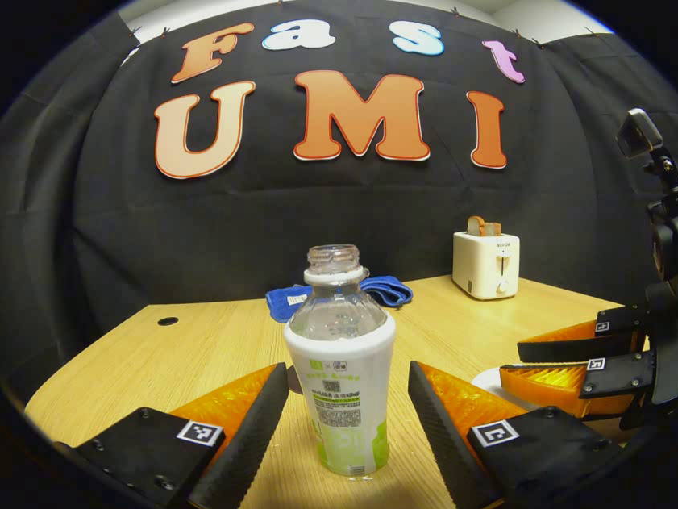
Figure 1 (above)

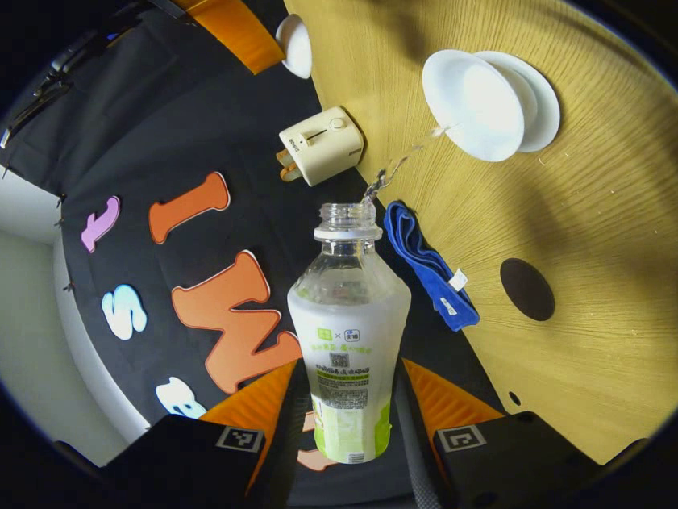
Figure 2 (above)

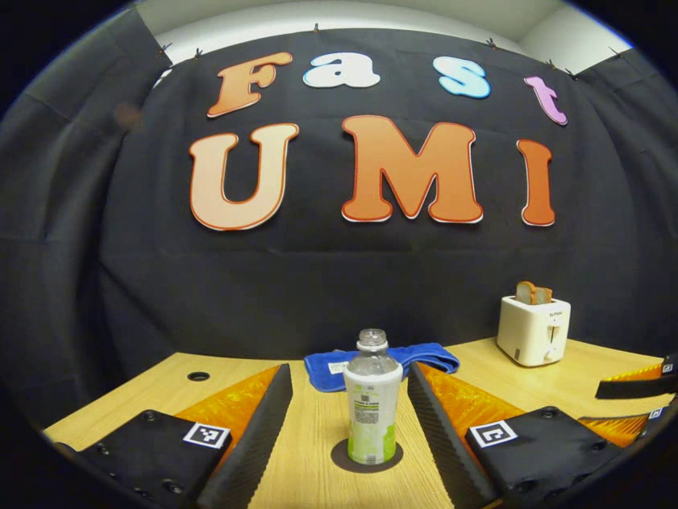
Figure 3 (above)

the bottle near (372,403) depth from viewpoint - 7 inches.
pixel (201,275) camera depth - 21 inches.
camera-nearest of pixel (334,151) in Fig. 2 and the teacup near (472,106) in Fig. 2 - The teacup near (472,106) in Fig. 2.
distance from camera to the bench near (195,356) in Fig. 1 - 13 inches.
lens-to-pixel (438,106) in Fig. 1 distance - 22 inches.
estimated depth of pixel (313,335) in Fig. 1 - 4 inches.
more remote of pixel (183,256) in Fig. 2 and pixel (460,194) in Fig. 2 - Pixel (183,256) in Fig. 2.
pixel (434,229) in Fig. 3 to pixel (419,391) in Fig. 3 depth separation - 17 inches.
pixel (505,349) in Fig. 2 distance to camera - 15 inches.
